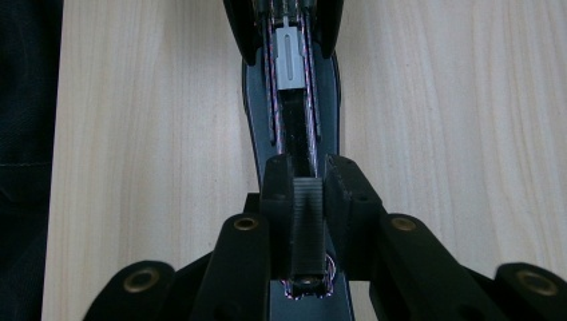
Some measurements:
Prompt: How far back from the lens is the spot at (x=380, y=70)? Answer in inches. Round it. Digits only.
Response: 7

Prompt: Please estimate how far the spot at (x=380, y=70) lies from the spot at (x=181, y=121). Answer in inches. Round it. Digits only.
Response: 5

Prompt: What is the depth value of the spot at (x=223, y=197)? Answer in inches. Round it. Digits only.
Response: 6

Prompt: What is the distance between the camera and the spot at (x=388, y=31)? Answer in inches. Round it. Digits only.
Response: 7

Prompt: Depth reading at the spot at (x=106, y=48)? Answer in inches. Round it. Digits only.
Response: 7

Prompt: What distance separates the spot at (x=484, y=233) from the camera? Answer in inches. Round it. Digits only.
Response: 6

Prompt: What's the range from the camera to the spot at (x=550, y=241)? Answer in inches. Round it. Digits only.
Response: 6

